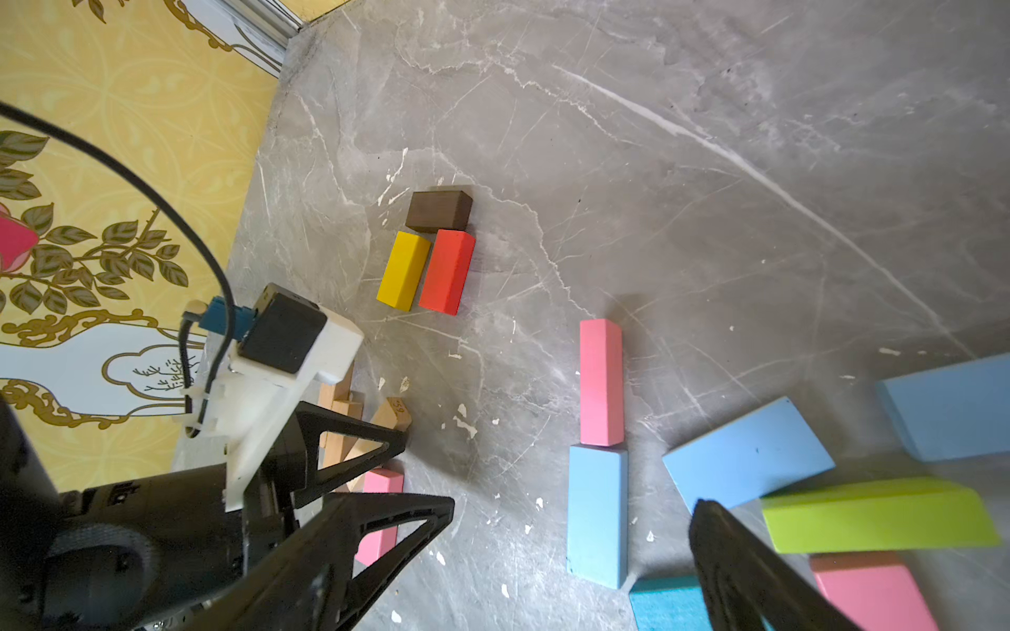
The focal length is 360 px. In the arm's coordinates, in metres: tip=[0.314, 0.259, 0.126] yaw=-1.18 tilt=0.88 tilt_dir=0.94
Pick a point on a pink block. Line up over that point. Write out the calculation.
Pink block: pixel (601, 369)
Going straight down, the gripper lands at: (629, 472)
Offset right in the picture: about -0.005 m
Offset up in the picture: about 0.048 m
Picture right, in the arm's axes = (cos(yaw), sin(yaw)) = (cos(-1.18), sin(-1.18)) = (0.381, -0.925)
Picture up, in the arm's axes = (-sin(yaw), cos(yaw)) = (0.925, 0.381)
Move = offset right * picture right + offset up * picture up = -0.005 * (0.381, -0.925) + 0.048 * (0.925, 0.381) = (0.042, 0.023) m
Target = tip + move = (0.314, 0.259) + (0.042, 0.023) = (0.356, 0.282) m
Distance to move = sqrt(0.042^2 + 0.023^2) = 0.048 m
Lined up to begin with (within 0.02 m)? 0.048 >= 0.02, so no
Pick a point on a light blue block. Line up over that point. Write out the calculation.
Light blue block: pixel (763, 452)
Going straight down, the gripper lands at: (629, 472)
Offset right in the picture: about 0.059 m
Offset up in the picture: about 0.012 m
Picture right, in the arm's axes = (cos(yaw), sin(yaw)) = (cos(-1.18), sin(-1.18)) = (0.381, -0.925)
Picture up, in the arm's axes = (-sin(yaw), cos(yaw)) = (0.925, 0.381)
Move = offset right * picture right + offset up * picture up = 0.059 * (0.381, -0.925) + 0.012 * (0.925, 0.381) = (0.034, -0.050) m
Target = tip + move = (0.314, 0.259) + (0.034, -0.050) = (0.348, 0.209) m
Distance to move = sqrt(0.034^2 + (-0.050)^2) = 0.060 m
Lined up to begin with (within 0.02 m)? 0.060 >= 0.02, so no
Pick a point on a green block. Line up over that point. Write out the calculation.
Green block: pixel (906, 514)
Going straight down, the gripper lands at: (629, 472)
Offset right in the picture: about 0.097 m
Offset up in the picture: about -0.003 m
Picture right, in the arm's axes = (cos(yaw), sin(yaw)) = (cos(-1.18), sin(-1.18)) = (0.381, -0.925)
Picture up, in the arm's axes = (-sin(yaw), cos(yaw)) = (0.925, 0.381)
Move = offset right * picture right + offset up * picture up = 0.097 * (0.381, -0.925) + (-0.003) * (0.925, 0.381) = (0.034, -0.091) m
Target = tip + move = (0.314, 0.259) + (0.034, -0.091) = (0.348, 0.168) m
Distance to move = sqrt(0.034^2 + (-0.091)^2) = 0.097 m
Lined up to begin with (within 0.02 m)? 0.097 >= 0.02, so no
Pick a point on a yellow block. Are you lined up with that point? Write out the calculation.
Yellow block: pixel (408, 255)
Going straight down, the gripper lands at: (629, 472)
Offset right in the picture: about -0.170 m
Offset up in the picture: about 0.147 m
Picture right, in the arm's axes = (cos(yaw), sin(yaw)) = (cos(-1.18), sin(-1.18)) = (0.381, -0.925)
Picture up, in the arm's axes = (-sin(yaw), cos(yaw)) = (0.925, 0.381)
Move = offset right * picture right + offset up * picture up = -0.170 * (0.381, -0.925) + 0.147 * (0.925, 0.381) = (0.071, 0.213) m
Target = tip + move = (0.314, 0.259) + (0.071, 0.213) = (0.385, 0.472) m
Distance to move = sqrt(0.071^2 + 0.213^2) = 0.225 m
Lined up (within 0.02 m)? 0.225 >= 0.02, so no
